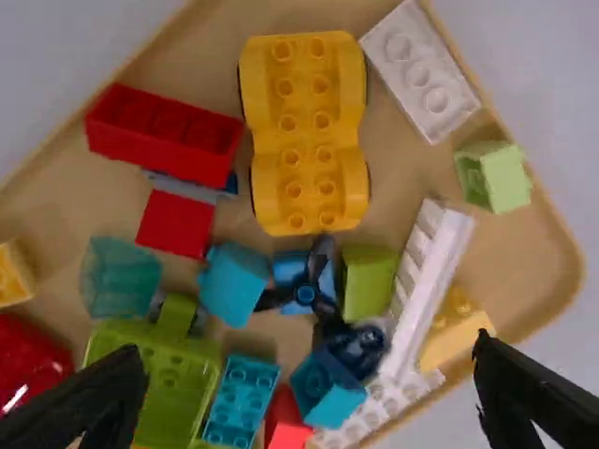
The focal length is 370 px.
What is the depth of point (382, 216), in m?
0.214
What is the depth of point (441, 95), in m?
0.186
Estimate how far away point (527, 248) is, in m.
0.224
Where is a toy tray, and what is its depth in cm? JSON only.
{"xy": [522, 267], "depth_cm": 22.7}
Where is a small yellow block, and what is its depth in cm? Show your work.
Position in the image: (17, 284)
Edges: (17, 245), (17, 302)
Apparent span = 302 - 245 = 57 px
Actual span ≈ 3.1 cm
Depth = focal length × actual span / apparent span = 370 × 3.1 / 57 = 20.1 cm
